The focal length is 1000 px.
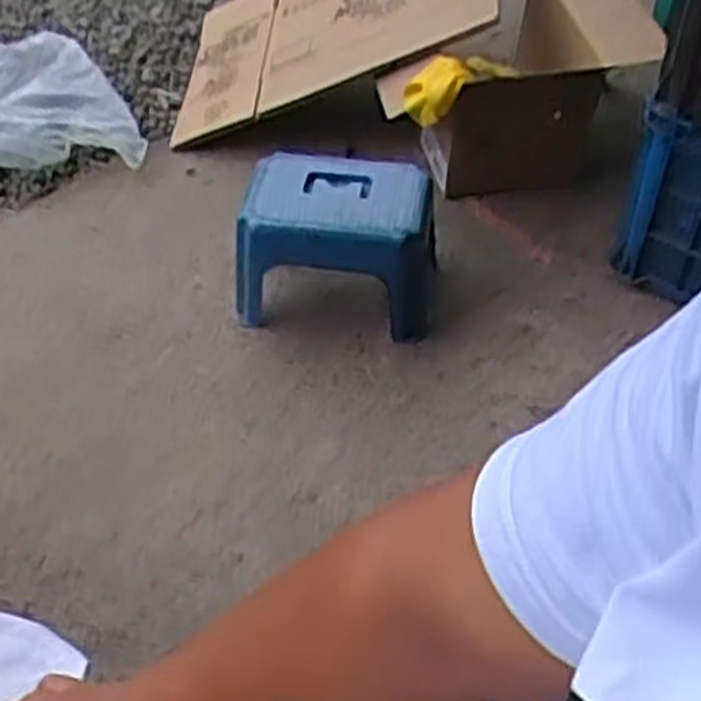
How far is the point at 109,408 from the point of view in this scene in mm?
1394

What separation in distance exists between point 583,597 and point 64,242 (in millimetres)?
1432

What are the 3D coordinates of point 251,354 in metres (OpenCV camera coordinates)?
(-0.147, 0.006, 1.485)

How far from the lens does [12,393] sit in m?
1.41

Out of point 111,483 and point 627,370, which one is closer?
point 627,370

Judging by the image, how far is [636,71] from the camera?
1670 mm

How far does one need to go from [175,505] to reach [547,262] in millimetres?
726

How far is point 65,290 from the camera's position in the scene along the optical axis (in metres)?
1.54

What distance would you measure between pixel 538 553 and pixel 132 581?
97.0 centimetres

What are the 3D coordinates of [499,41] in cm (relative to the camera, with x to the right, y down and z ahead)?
(29.2, -60.7, 201.3)

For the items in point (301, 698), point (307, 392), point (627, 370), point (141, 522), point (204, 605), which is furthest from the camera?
point (307, 392)

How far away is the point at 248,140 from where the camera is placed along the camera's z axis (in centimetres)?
174.7

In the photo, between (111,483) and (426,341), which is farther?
(426,341)

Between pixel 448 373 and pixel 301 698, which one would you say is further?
pixel 448 373

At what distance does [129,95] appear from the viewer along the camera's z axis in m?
1.90

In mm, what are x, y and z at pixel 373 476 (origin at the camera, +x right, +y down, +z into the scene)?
(30, 167, 1322)

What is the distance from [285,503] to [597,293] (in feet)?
2.02

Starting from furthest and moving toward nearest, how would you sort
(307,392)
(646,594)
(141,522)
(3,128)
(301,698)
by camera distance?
(3,128)
(307,392)
(141,522)
(301,698)
(646,594)

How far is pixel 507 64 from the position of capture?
2.09 metres

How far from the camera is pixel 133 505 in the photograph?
1.31 meters

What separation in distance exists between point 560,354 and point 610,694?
4.025 ft

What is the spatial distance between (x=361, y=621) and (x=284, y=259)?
1080 mm

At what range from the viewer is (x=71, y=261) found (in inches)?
62.27
